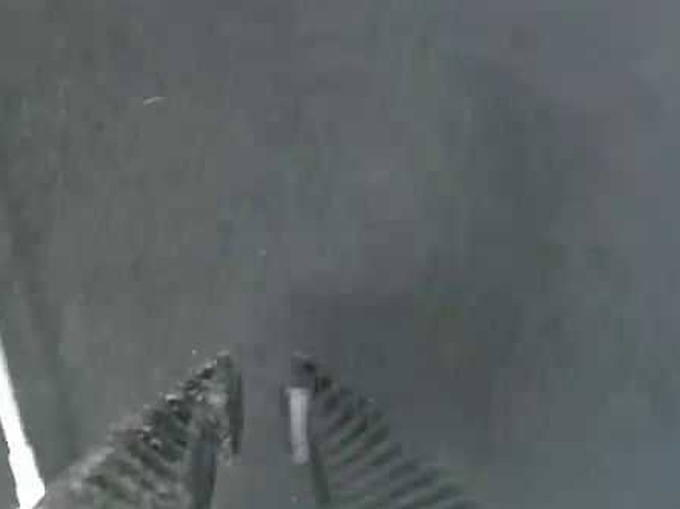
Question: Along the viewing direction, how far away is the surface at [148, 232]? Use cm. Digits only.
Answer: 17.1

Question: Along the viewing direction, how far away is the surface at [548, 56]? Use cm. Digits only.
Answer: 21.0

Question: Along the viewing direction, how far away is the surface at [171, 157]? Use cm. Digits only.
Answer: 17.2

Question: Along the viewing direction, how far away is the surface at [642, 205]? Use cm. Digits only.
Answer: 22.3

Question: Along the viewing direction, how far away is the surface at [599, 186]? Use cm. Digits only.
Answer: 21.7

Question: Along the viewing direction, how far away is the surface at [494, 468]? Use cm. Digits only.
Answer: 20.7

